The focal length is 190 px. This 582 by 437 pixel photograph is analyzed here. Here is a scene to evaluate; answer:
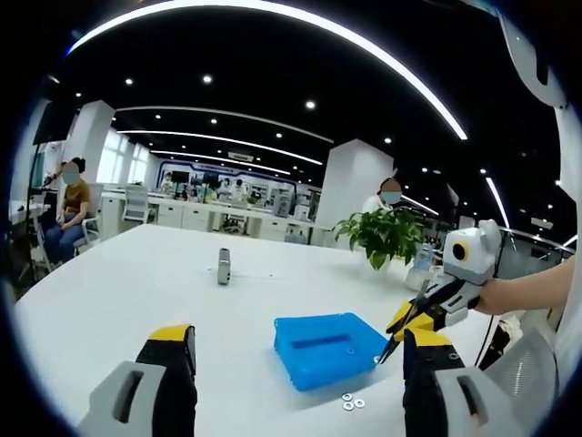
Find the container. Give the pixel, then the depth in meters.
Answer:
(327, 346), 0.306 meters

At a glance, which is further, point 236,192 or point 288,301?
point 236,192

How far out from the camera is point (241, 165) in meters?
4.998

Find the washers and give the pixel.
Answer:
(359, 403)

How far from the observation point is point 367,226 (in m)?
0.754

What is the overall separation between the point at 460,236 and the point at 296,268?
0.622m

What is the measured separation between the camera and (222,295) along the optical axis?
41.0 cm

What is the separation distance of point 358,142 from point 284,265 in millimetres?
3053

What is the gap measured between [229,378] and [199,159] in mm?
6060

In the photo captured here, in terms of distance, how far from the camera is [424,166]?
3355mm

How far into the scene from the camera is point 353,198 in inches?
121.84

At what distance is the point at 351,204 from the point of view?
10.144 feet

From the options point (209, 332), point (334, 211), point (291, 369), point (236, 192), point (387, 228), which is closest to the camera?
point (291, 369)

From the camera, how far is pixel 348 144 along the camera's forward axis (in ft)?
10.566

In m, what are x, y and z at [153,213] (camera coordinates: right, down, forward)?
(-2.098, -0.326, 2.098)

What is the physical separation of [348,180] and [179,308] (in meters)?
3.181

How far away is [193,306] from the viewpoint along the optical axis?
0.331 m

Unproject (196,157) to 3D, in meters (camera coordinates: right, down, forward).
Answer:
(-3.191, -2.385, 4.846)

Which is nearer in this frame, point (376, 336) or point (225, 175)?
point (376, 336)
